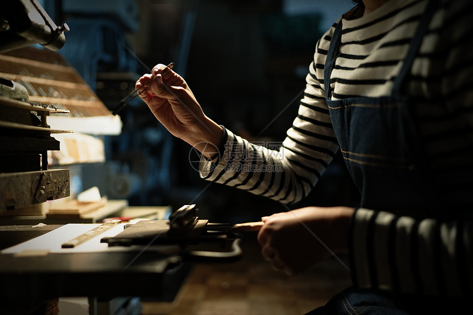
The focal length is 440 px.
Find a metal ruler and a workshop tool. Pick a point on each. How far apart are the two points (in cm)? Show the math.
Metal ruler: at (91, 234), depth ≈ 87.6 cm
Workshop tool: at (187, 235), depth ≈ 79.9 cm
Difference in the image plane ≈ 20.3 cm
Depth difference = 87.6 − 79.9 = 7.7 cm
Straight-line distance = √(difference in the image plane² + depth difference²) = √(20.3² + 7.7²) = 21.7 cm
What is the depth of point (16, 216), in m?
1.30
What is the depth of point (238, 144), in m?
1.02
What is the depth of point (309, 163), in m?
1.08
